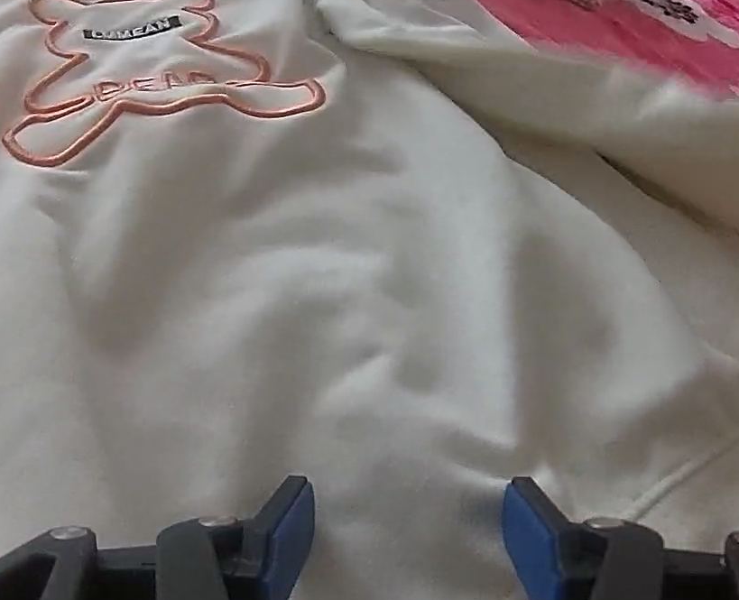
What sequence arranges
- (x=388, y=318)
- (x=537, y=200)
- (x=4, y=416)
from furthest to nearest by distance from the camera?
(x=537, y=200) > (x=388, y=318) > (x=4, y=416)

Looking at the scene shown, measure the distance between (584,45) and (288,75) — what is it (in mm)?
320

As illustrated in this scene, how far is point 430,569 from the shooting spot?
0.14m

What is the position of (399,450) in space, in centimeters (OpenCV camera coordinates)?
(0.7, 3.7, 16.1)

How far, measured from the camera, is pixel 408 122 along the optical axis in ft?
0.87

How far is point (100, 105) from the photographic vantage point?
240mm

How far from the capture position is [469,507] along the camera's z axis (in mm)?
154

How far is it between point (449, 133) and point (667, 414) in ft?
0.45

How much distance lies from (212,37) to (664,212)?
22.0cm

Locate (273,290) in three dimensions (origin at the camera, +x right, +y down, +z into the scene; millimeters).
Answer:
(-27, -3, 189)

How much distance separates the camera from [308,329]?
182 millimetres

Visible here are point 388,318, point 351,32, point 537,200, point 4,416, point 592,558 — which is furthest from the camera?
point 351,32

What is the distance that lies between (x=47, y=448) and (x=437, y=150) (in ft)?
0.58

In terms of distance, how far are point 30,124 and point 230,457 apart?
169mm

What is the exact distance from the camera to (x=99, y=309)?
0.17m

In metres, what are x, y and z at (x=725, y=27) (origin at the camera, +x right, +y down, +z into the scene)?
(0.457, -0.364, 0.740)

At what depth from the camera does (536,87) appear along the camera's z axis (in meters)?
0.28

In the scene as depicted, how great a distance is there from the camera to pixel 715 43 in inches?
26.20

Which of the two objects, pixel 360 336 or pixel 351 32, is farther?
pixel 351 32

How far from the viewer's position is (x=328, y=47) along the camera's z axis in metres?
0.30

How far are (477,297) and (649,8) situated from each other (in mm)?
641

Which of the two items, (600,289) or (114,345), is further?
(600,289)

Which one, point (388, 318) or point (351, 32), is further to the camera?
point (351, 32)
